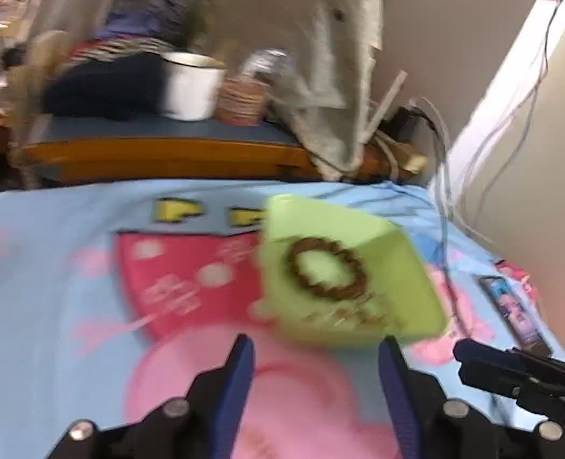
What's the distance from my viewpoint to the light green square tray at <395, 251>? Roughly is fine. 37 cm
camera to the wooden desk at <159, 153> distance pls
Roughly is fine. 41 cm
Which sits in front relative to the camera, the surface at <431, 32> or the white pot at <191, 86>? the white pot at <191, 86>
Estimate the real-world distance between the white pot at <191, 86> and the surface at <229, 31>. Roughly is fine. 33 cm
